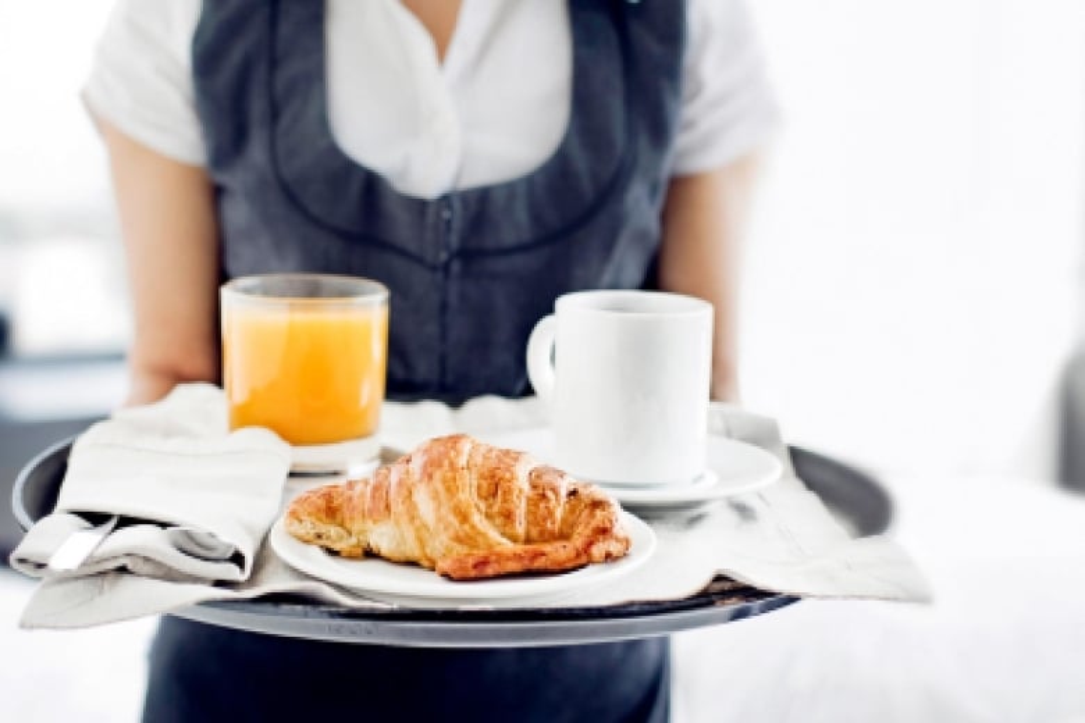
Query: what is distance of the white coffee mug near x=626, y=384 to the camera
Use a full sentence.
Result: In this image, the depth of the white coffee mug near x=626, y=384 is roughly 87.8 cm.
Query: Figure out whether the breakfast tray near x=500, y=627 or the spot at pixel x=324, y=50 is nearer the camera. Use a full sentence.
Result: Of the spot at pixel x=324, y=50 and the breakfast tray near x=500, y=627, the lower depth value goes to the breakfast tray near x=500, y=627.
Query: If you measured straight from the glass of orange juice near x=305, y=355 to the breakfast tray near x=500, y=627 with a ruler, what would you get? Use a full sentence.
Result: Between the glass of orange juice near x=305, y=355 and the breakfast tray near x=500, y=627, the distance is 28.2 cm.
Query: Can you estimate how far the white plate near x=449, y=588 is from the croissant near x=463, y=515? Use a full sentence.
Result: As the crow flies, the croissant near x=463, y=515 to the white plate near x=449, y=588 is 5.8 cm.
Query: I need to know: is the spot at pixel x=345, y=163 over 70 cm from the camera? Reply YES or NO.
Result: YES
